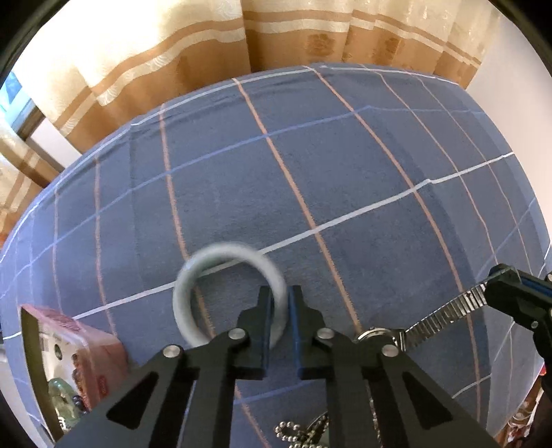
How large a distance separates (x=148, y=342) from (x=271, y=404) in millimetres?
96

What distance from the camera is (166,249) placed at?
138 millimetres

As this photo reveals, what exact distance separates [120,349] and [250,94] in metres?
0.257

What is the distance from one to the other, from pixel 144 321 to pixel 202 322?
48mm

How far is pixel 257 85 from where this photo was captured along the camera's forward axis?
0.182 meters

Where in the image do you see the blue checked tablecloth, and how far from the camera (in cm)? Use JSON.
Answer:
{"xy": [345, 193], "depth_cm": 14.5}

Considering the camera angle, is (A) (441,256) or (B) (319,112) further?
(B) (319,112)

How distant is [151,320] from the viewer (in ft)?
0.405

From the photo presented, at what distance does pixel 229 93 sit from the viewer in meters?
0.179

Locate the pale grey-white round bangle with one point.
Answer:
(221, 272)

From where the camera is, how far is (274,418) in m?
0.102

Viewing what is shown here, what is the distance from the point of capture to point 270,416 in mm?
103

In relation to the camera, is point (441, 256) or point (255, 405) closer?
point (255, 405)

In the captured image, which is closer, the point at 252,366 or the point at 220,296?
the point at 252,366

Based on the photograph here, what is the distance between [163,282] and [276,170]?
116 mm

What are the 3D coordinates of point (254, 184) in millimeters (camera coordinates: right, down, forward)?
(-17, -38, 150)

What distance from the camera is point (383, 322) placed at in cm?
11.9

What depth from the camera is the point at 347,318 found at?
0.399 feet

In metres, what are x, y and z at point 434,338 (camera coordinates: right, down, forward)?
(0.114, 0.074, 0.110)
